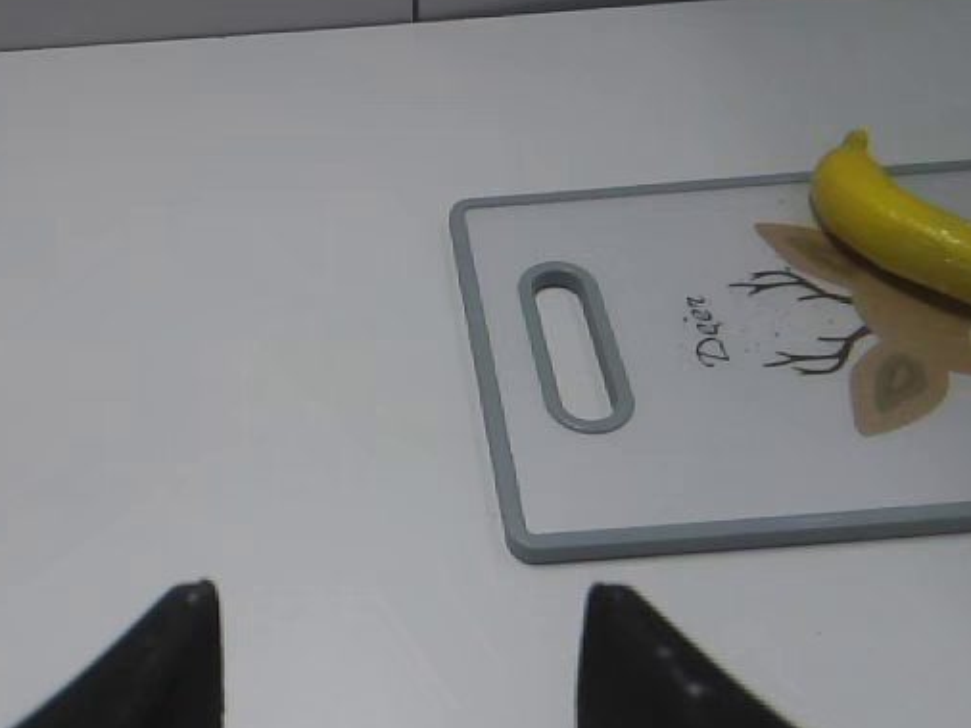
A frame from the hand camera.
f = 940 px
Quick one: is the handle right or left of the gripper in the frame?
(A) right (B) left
(A) right
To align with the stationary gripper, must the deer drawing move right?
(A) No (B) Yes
(A) No
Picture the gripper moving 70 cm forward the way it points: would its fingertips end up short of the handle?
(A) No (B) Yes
(A) No
